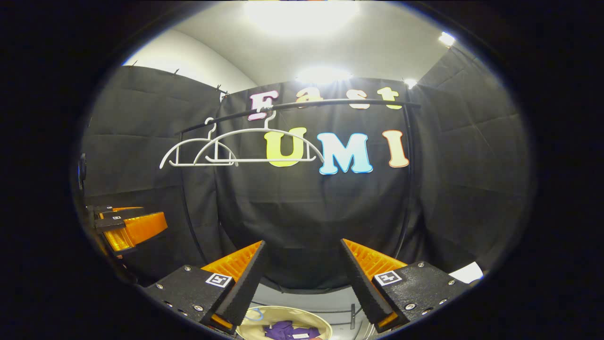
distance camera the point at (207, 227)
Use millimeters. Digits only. 901
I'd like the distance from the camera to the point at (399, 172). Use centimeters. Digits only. 87.5
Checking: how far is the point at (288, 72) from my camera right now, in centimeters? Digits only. 214.2
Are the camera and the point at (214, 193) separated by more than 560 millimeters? yes
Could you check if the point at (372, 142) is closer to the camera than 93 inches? yes
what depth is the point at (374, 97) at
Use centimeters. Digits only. 101.0
